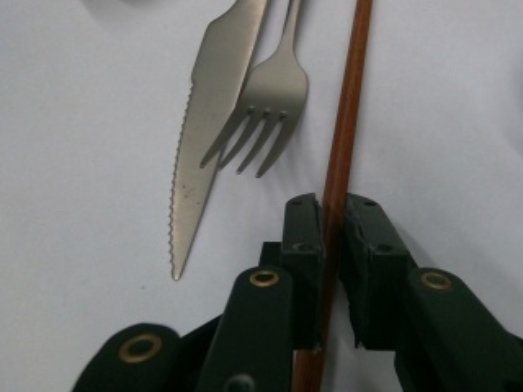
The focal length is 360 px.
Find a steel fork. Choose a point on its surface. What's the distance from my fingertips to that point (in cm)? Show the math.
Where the fingertips would meet: pixel (321, 216), depth ≈ 11.2 cm
Steel fork: pixel (268, 108), depth ≈ 12.4 cm
Forward = object depth - fingertip depth = 12.4 - 11.2 = 1.2 cm
Right of the fingertips ≈ -1.8 cm
Down from the fingertips ≈ -3.7 cm
Distance = √(forward² + right² + down²) = √(1.2² + (-1.8)² + (-3.7)²) = 4.3 cm
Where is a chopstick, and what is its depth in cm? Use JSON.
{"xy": [309, 361], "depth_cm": 9.4}
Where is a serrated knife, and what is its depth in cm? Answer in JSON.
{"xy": [229, 36], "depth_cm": 13.5}
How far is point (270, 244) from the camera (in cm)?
8.5
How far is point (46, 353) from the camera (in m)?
0.103
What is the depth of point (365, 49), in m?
0.132
